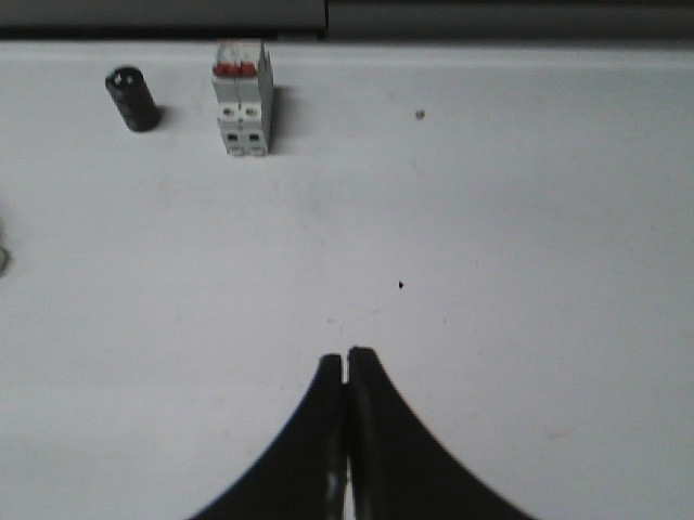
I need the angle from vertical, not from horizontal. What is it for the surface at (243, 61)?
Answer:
80 deg.
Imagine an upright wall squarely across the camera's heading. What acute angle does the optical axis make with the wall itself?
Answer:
30 deg.
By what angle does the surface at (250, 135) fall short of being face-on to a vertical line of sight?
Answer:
89 deg.
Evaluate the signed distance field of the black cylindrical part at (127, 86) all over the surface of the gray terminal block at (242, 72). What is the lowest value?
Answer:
6.4 centimetres.
